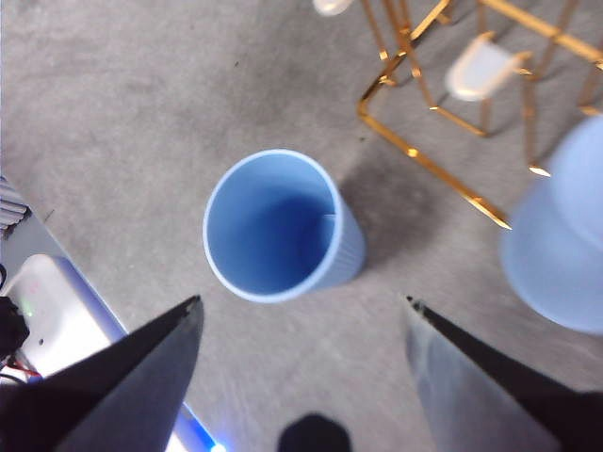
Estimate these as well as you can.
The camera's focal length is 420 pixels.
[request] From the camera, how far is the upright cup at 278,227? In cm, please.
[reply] About 29.7 centimeters.
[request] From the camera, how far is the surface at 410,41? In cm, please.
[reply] About 32.9 centimeters.
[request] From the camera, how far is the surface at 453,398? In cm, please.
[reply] About 9.9 centimeters.
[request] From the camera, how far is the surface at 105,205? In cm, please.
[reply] About 40.7 centimeters.
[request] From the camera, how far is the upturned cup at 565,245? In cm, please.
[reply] About 16.2 centimeters.
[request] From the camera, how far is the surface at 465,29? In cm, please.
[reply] About 31.9 centimeters.
